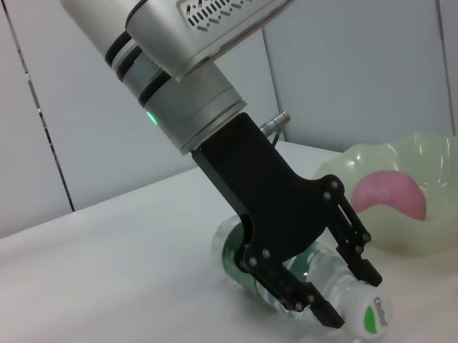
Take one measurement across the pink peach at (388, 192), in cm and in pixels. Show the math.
Physical size ≈ 6.7 cm
Edges: (354, 189), (425, 197)
Apparent size = √((425 - 354)² + (197 - 189)²) = 71 px
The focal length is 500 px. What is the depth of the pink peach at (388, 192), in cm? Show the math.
Depth = focal length · physical size / apparent size = 500 · 6.7 / 71 = 47.2 cm
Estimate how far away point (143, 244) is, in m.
0.619
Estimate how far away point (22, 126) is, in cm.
77.3
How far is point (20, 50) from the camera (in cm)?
75.5
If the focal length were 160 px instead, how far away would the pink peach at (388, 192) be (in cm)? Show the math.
Depth = focal length · physical size / apparent size = 160 · 6.7 / 71 = 15.1 cm
